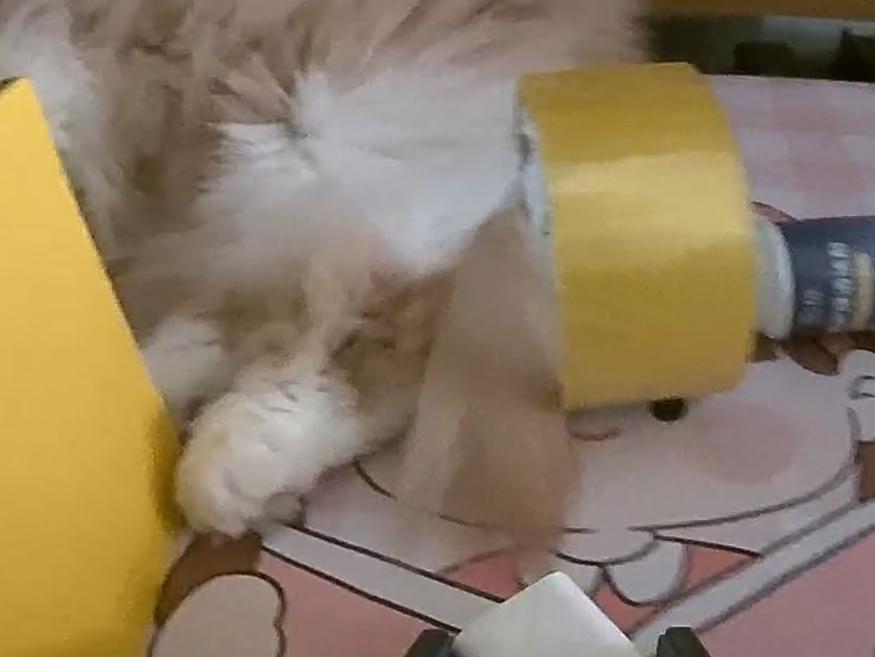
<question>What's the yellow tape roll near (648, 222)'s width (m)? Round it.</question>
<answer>Roughly 0.04 m.</answer>
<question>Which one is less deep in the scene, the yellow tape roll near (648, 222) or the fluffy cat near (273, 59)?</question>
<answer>The yellow tape roll.</answer>
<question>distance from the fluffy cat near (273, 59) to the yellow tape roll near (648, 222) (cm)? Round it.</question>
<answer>Roughly 14 cm.</answer>
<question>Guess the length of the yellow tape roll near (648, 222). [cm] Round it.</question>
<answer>Roughly 8 cm.</answer>
